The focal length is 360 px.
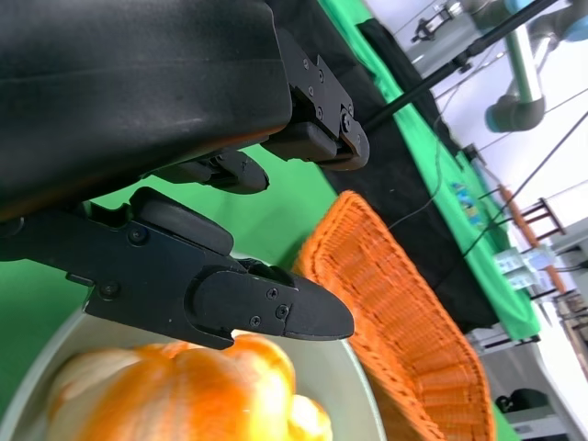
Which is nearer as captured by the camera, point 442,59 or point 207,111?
point 207,111

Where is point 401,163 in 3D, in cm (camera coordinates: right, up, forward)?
(23.6, 13.5, 83.8)

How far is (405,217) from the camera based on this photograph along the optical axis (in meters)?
0.878

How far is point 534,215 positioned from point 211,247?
1.235m

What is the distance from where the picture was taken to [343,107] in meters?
0.123

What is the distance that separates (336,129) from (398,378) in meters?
0.235

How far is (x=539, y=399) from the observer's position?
1.600 m

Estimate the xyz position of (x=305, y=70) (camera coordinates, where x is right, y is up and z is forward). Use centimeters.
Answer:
(0.1, 4.3, 10.2)

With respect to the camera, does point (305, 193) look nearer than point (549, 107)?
Yes

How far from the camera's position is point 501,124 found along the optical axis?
1331 millimetres

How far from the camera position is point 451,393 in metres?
0.429

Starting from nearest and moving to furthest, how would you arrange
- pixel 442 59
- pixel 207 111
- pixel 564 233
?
pixel 207 111, pixel 564 233, pixel 442 59

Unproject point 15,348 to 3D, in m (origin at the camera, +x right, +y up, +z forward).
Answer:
(-0.151, -0.068, 0.189)

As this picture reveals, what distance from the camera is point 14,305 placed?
0.197 metres

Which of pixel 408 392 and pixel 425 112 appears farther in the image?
pixel 425 112

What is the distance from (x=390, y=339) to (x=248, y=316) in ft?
1.325

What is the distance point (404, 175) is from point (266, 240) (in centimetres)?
54.4

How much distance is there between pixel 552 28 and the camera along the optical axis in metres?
1.285

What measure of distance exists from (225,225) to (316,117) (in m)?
0.273

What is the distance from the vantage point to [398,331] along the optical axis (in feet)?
1.469

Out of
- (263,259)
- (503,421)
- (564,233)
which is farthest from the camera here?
(564,233)

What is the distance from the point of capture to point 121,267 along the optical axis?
0.071 metres

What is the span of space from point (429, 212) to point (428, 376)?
0.484 m
